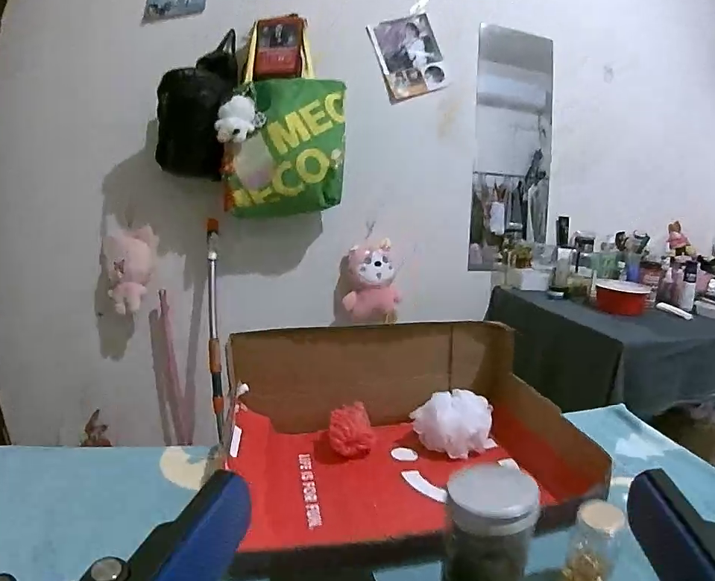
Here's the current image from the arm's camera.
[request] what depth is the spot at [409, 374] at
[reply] It's about 22.9 in away.
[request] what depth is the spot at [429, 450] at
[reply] It's about 20.4 in away.
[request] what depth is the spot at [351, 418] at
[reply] It's about 19.8 in away.
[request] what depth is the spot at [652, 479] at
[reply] It's about 3.2 in away.
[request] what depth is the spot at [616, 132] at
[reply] It's about 58.3 in away.
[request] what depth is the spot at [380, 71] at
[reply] It's about 52.4 in away.
